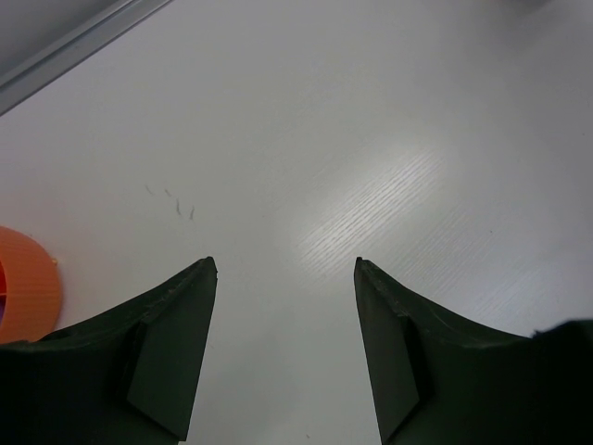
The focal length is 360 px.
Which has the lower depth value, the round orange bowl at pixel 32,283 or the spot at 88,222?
The round orange bowl at pixel 32,283.

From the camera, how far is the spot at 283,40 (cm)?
44.6 cm.

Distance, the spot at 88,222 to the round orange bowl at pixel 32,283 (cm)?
9.3 cm.

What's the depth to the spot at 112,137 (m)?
0.412 m.

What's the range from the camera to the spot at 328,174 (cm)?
41.6 cm.

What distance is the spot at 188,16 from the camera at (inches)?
17.6 in.

